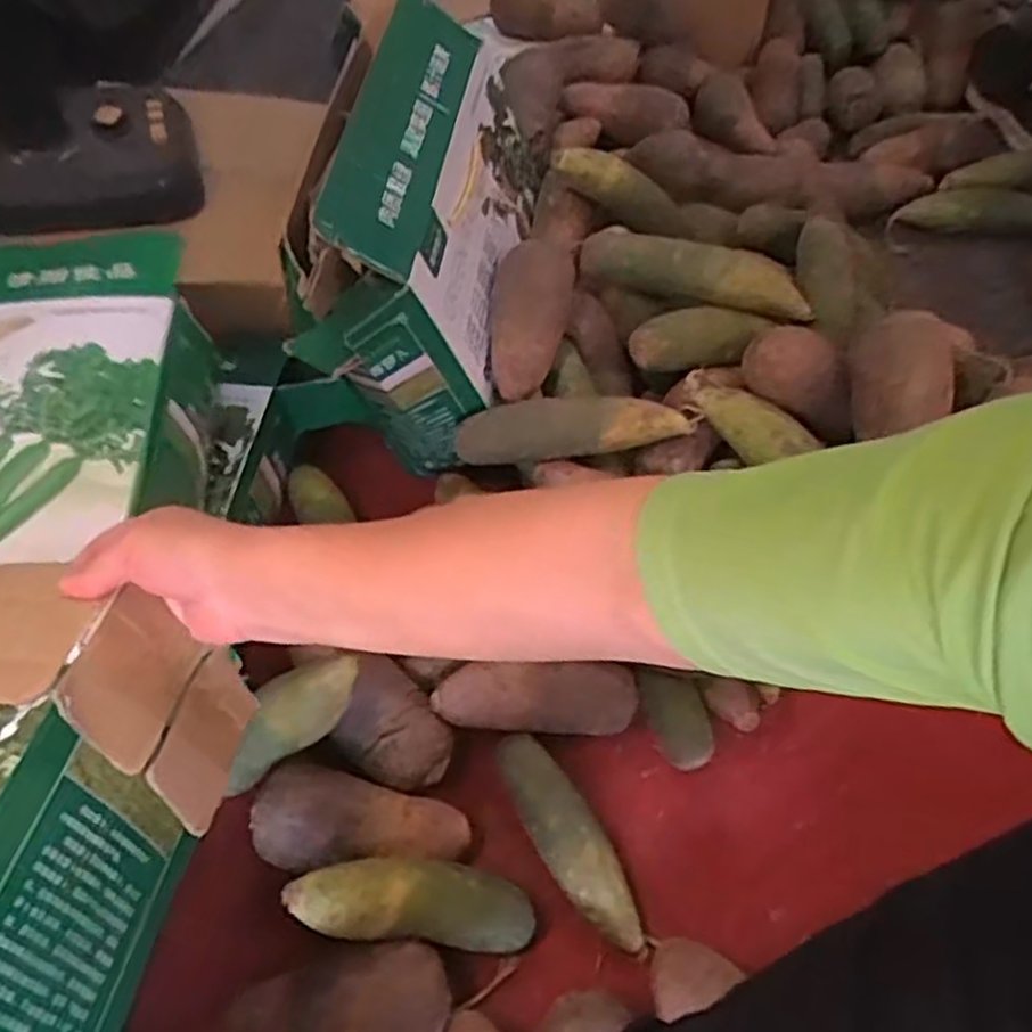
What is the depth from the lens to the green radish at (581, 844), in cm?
69.7
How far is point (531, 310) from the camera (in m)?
0.816
